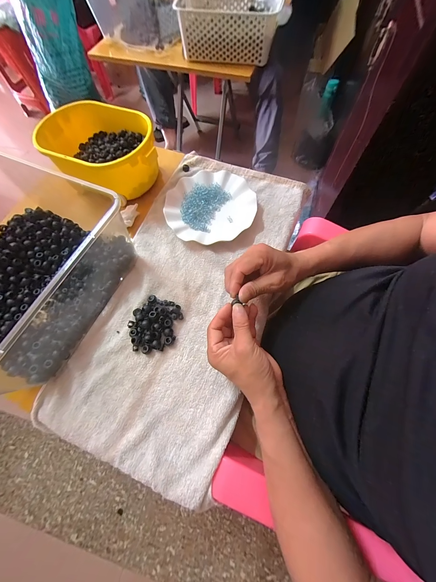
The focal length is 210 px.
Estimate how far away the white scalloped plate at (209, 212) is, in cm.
44.6
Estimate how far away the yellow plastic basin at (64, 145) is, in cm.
45.7
